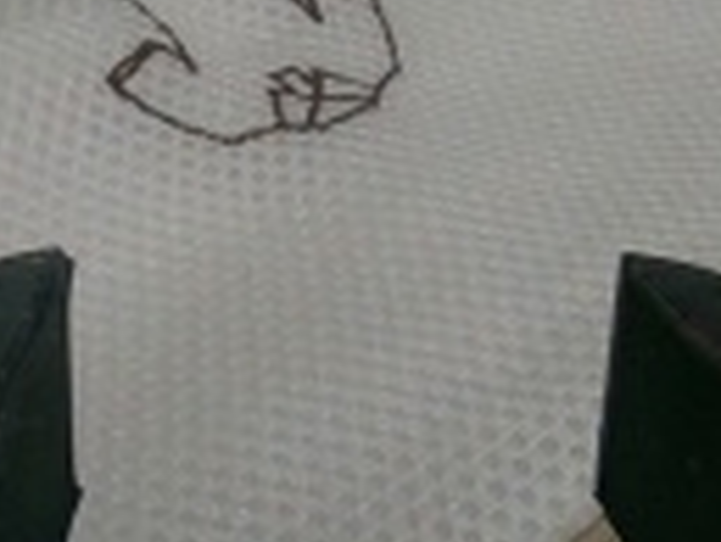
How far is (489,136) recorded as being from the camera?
0.758 ft

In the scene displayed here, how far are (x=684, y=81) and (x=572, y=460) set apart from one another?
0.10 meters

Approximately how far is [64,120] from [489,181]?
77 millimetres

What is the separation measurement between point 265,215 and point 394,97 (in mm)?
41

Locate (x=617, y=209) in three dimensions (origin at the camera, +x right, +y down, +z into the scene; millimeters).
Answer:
(45, -11, 225)

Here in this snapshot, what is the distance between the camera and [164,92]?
0.22 meters

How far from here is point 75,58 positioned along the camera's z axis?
221 mm

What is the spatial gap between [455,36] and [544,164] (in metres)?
0.04

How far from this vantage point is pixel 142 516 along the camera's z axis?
166 mm

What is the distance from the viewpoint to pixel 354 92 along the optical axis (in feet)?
0.76

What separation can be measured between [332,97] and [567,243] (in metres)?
0.05

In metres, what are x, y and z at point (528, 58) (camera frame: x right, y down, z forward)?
(0.033, -0.043, 0.249)

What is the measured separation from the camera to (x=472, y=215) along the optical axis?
8.54 inches

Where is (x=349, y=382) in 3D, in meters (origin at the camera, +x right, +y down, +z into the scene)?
(-0.002, 0.017, 0.188)

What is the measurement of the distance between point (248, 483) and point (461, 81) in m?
0.10

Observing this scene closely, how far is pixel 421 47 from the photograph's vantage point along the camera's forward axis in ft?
0.80

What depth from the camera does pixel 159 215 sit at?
8.00 inches

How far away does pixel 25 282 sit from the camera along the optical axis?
0.10 meters
